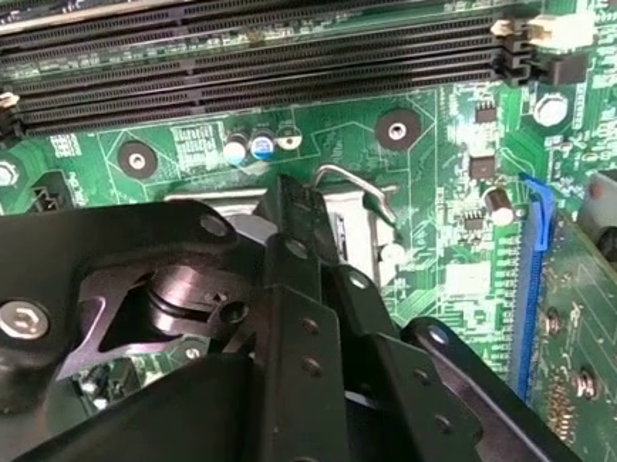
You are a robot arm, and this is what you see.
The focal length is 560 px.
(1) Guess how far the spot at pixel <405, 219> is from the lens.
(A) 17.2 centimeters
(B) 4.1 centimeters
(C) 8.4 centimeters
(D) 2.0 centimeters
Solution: (A) 17.2 centimeters
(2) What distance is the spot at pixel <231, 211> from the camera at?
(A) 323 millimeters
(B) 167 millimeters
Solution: (B) 167 millimeters
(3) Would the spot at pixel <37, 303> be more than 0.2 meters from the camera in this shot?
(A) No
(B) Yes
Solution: (A) No
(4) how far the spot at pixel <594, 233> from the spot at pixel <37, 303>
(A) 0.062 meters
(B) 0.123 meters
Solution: (B) 0.123 meters
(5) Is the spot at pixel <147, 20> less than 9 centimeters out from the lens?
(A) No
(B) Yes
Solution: (A) No
